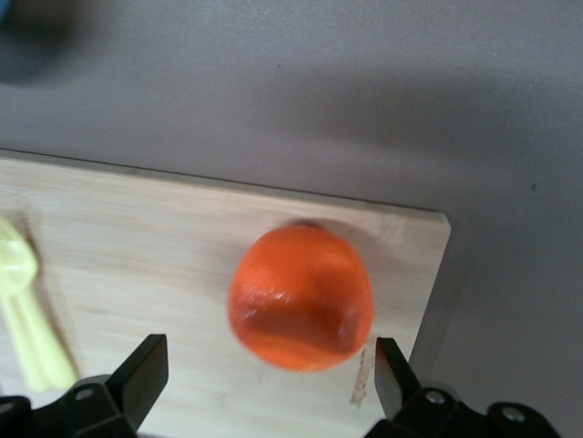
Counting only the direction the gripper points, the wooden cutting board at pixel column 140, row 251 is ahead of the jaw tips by 2.6 inches.
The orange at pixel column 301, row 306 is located 1.2 inches from the end effector's fingertips.
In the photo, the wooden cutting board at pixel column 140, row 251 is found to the left of the gripper.
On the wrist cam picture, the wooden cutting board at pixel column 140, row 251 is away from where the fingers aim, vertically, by 1.5 inches up.
